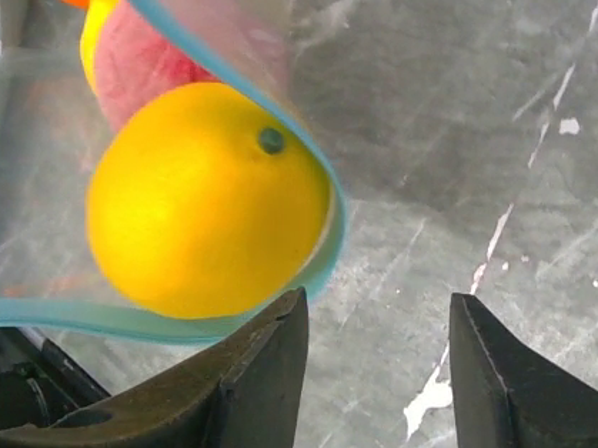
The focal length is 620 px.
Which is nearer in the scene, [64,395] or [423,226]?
[423,226]

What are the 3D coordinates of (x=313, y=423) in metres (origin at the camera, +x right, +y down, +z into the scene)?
(0.008, 0.098, 0.307)

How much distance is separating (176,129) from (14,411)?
32.1 cm

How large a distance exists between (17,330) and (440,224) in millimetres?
338

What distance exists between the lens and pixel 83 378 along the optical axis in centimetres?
42.4

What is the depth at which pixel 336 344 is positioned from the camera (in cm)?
29.6

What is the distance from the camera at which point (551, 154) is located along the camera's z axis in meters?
0.227

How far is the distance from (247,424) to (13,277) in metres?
0.420

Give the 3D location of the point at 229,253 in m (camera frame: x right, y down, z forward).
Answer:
(-0.017, 0.008, 0.165)

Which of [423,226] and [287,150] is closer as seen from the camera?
[287,150]

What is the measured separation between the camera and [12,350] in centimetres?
45.5

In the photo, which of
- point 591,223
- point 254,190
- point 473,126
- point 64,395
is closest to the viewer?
point 254,190

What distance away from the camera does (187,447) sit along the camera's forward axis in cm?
7.2

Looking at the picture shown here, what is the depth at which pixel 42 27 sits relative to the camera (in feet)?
1.410

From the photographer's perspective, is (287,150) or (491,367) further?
(287,150)

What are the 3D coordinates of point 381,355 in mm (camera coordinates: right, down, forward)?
(38, 60, 280)

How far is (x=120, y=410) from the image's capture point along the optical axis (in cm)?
8.2

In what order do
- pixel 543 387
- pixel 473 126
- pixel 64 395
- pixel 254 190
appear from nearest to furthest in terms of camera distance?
1. pixel 543 387
2. pixel 254 190
3. pixel 473 126
4. pixel 64 395

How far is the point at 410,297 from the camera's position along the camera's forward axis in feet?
0.883

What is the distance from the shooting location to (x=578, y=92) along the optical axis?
219 mm

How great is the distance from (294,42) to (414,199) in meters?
0.099

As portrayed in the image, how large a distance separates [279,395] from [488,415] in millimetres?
50

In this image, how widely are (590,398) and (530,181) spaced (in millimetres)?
169
